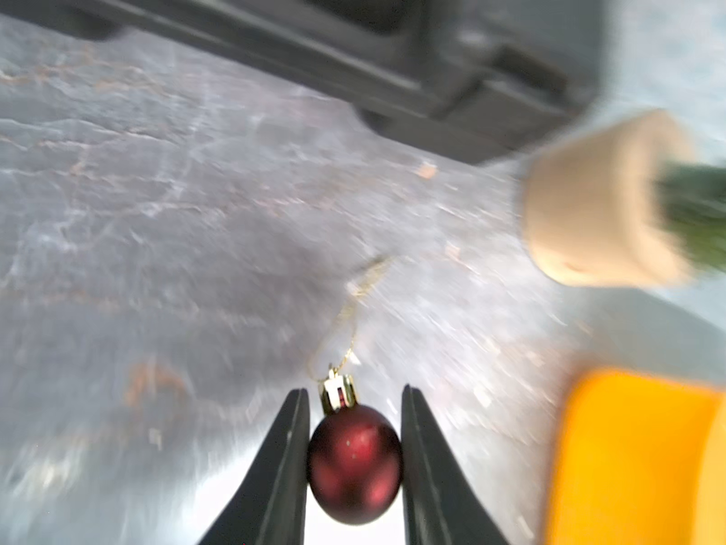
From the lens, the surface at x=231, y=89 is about 0.111m away.
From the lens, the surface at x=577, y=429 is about 0.176m away.
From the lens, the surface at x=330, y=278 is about 0.125m away.
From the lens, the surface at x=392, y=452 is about 0.083m away.
